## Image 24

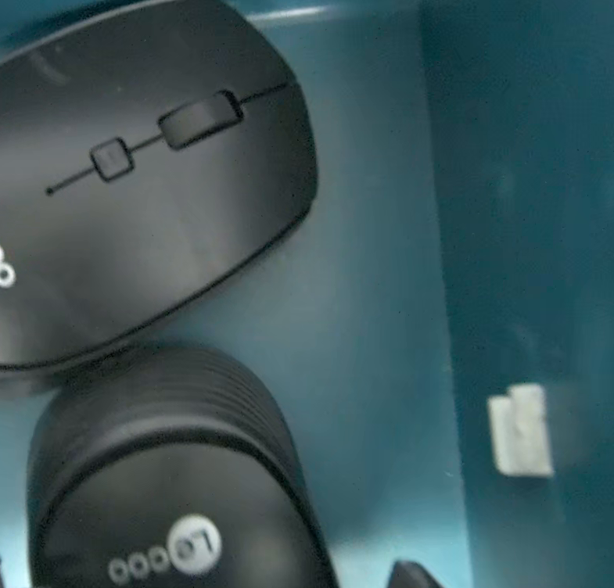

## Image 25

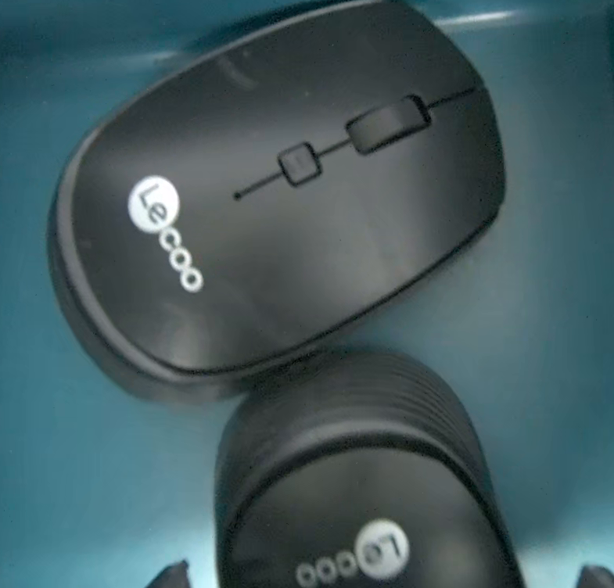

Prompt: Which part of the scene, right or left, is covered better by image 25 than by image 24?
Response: Left

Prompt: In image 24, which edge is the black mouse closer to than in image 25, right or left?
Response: Left

